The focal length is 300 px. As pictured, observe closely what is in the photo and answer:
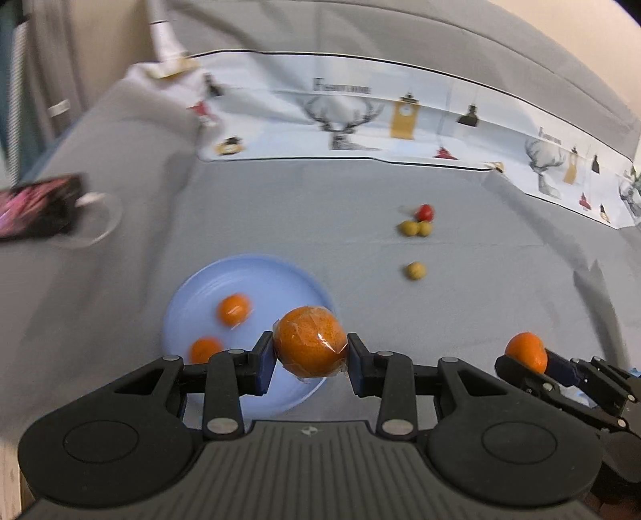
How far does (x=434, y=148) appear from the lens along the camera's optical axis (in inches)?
24.77

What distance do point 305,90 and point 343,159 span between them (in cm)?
17.7

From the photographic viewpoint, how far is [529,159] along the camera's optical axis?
0.650 meters

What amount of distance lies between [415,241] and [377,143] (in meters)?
0.278

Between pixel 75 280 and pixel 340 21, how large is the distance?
24.76 inches

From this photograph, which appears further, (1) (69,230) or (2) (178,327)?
(2) (178,327)

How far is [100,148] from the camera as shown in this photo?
27.7 cm

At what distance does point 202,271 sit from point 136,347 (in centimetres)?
12.5

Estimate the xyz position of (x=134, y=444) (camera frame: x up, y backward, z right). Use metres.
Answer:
(-0.038, -0.047, -0.038)

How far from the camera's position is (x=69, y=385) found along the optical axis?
173mm

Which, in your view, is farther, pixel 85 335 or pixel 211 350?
pixel 211 350

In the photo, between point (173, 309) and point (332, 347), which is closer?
point (332, 347)

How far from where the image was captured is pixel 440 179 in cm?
56.9

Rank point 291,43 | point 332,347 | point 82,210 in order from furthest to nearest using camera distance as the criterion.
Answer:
point 291,43 → point 82,210 → point 332,347

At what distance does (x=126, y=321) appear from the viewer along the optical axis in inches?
10.57

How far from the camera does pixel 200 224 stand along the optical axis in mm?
428

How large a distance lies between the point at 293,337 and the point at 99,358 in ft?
0.708

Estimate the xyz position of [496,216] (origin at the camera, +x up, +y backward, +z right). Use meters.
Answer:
(0.106, -0.534, 0.386)

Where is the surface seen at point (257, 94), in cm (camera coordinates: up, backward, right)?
(36.3, -54.2, -11.6)

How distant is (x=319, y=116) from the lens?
603 mm

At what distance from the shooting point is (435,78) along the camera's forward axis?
530 millimetres

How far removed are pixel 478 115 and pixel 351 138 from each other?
1.097 ft

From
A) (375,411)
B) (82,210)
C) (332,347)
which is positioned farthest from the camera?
(375,411)
